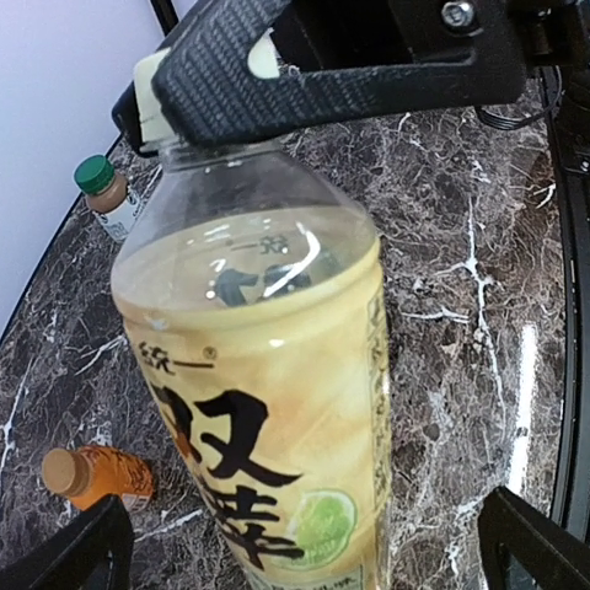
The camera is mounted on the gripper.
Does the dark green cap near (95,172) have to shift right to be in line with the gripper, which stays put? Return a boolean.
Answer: True
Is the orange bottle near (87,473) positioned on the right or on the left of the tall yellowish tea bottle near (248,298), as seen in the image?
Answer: left
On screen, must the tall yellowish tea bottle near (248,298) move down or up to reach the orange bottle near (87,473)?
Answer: down
